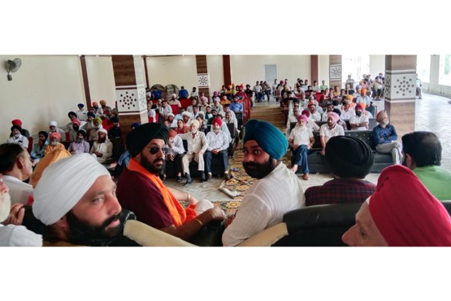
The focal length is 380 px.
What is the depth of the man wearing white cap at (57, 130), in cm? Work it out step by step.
Edge pixels: (50, 121), (65, 140)
Actual size ≈ 22.8 cm
Apparent size = √((65 − 50)² + (140 − 121)²) = 24 px
Distance = focal length × actual size / apparent size = 380 × 22.8 / 24 = 361.0 cm
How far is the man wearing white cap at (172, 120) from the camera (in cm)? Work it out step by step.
Edge pixels: (171, 113), (171, 128)
Actual size ≈ 20.2 cm
Apparent size = 128 − 113 = 15 px
Distance = focal length × actual size / apparent size = 380 × 20.2 / 15 = 511.7 cm
